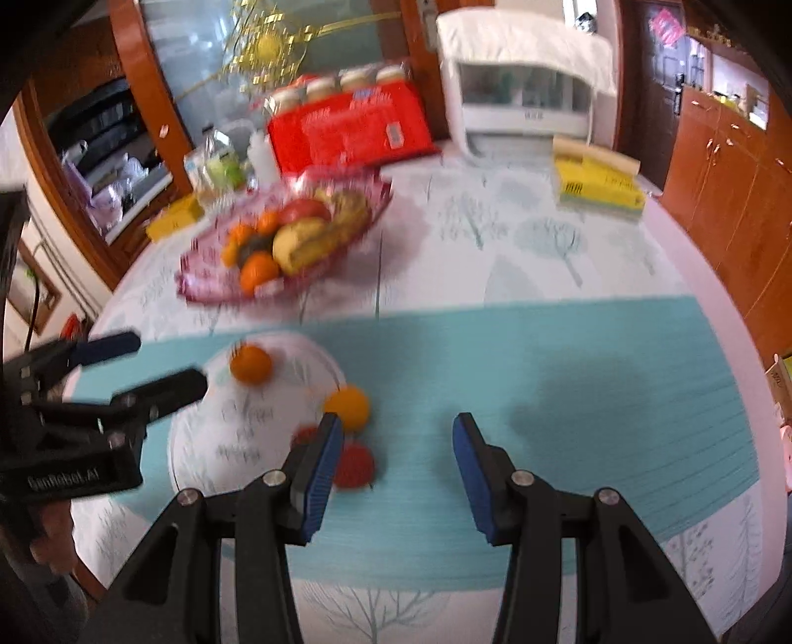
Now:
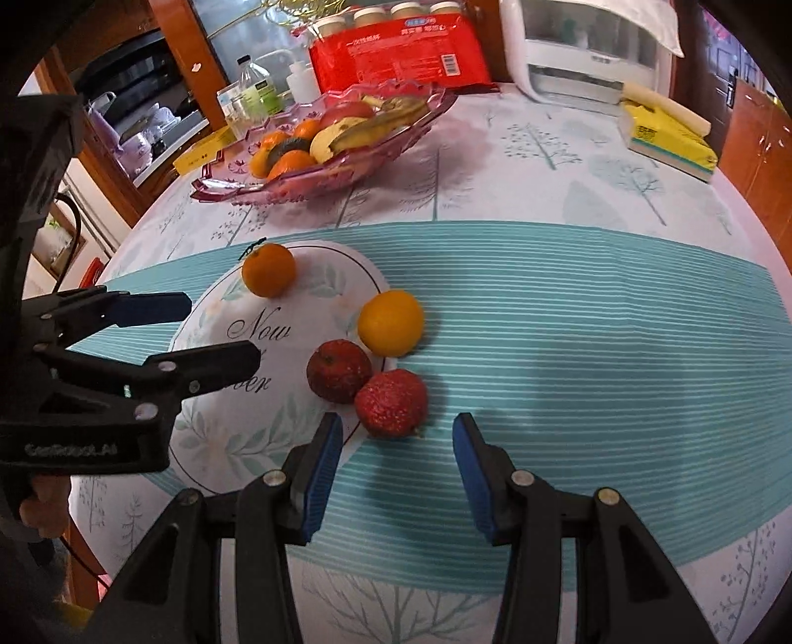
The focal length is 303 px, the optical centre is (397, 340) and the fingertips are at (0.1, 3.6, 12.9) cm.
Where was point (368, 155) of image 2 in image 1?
[321, 262]
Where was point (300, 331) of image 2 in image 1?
[280, 413]
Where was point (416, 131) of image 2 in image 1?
[360, 235]
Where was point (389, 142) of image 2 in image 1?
[338, 250]
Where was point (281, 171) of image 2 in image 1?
[251, 277]
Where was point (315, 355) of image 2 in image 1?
[294, 433]
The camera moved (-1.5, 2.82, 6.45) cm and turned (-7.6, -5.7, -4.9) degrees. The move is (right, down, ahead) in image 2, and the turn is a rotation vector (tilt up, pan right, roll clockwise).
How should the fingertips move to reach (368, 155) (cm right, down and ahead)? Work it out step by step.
In image 1: (321, 262)
Lens distortion: too large to triangulate
Depth ≈ 17.5 cm
Right of the camera ≈ -2.0 cm
Down from the camera ≈ -12.4 cm
Offset = (right, down, depth) − fingertips = (-2.0, -12.4, 17.5) − (0.1, 3.6, 12.9) = (-2.1, -16.0, 4.6) cm
Would the fingertips close on that exact spot? no
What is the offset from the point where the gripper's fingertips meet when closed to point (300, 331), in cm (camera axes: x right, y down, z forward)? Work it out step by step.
In image 1: (280, 413)
Lens distortion: too large to triangulate
Depth ≈ 18.8 cm
Right of the camera ≈ -6.2 cm
Down from the camera ≈ -0.6 cm
Offset = (right, down, depth) − fingertips = (-6.2, -0.6, 18.8) − (0.1, 3.6, 12.9) = (-6.3, -4.2, 5.9) cm
Would the fingertips close on that exact spot? no
